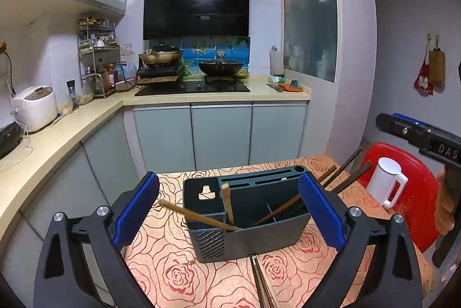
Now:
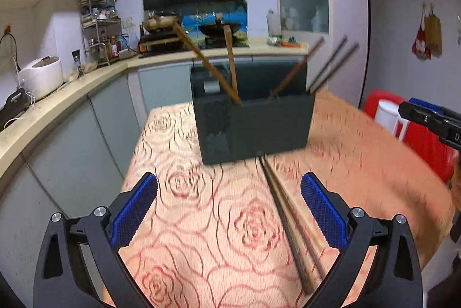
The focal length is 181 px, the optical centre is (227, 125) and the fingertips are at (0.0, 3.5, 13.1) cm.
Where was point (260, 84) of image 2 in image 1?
[257, 202]
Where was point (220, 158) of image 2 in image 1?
[213, 258]
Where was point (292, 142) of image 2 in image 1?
[283, 244]
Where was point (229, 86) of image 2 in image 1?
[223, 222]
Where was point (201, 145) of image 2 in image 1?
[195, 244]
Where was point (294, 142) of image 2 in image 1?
[285, 243]
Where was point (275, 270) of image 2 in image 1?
out of view
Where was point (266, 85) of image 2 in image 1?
[264, 202]
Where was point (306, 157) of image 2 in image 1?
[296, 255]
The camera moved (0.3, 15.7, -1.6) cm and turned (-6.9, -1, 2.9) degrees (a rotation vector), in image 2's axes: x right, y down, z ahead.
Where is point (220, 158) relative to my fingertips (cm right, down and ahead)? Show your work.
In image 1: (213, 258)
Lens distortion: too large to triangulate
Depth by eye: about 31.1 cm
Right of the camera: about -1.2 cm
Down from the camera: about 5.9 cm
From the fingertips = (right, down, depth) - fingertips = (-1.2, 5.9, 31.1) - (0.0, 3.5, 13.1) = (-1.2, 2.4, 18.0) cm
Between the fingers? no
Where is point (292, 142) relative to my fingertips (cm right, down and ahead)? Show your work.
In image 1: (283, 244)
Lens distortion: too large to triangulate
Depth by eye: about 32.3 cm
Right of the camera: about 12.1 cm
Down from the camera: about 3.3 cm
From the fingertips = (right, down, depth) - fingertips = (12.1, 3.3, 32.3) - (0.0, 3.5, 13.1) = (12.1, -0.2, 19.2) cm
Between the fingers? no
